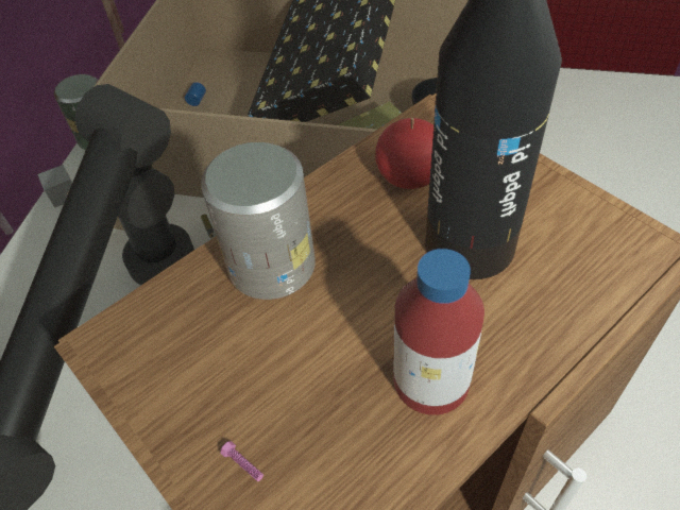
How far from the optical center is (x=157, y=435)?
18.04 inches

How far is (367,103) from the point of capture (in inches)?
45.16

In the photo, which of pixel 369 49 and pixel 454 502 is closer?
pixel 454 502

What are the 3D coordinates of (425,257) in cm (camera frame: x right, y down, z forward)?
(5.0, 0.2, 37.5)

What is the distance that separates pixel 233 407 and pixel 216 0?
947 mm

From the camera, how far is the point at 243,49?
1.270 m

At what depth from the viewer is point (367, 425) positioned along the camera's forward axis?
45.4cm

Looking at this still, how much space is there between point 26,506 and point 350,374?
14.53 inches

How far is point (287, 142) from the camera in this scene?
2.933ft

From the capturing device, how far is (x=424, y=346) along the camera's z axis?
388 millimetres

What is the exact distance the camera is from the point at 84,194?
701 millimetres

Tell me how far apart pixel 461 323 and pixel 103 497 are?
54.5 cm

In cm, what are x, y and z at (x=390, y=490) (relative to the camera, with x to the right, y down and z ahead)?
(3.3, 15.5, 42.4)

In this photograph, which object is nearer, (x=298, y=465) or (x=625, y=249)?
(x=298, y=465)

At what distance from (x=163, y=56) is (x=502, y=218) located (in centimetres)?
84.4

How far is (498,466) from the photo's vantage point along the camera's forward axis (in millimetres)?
719

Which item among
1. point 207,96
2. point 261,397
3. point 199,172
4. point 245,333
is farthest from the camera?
point 207,96
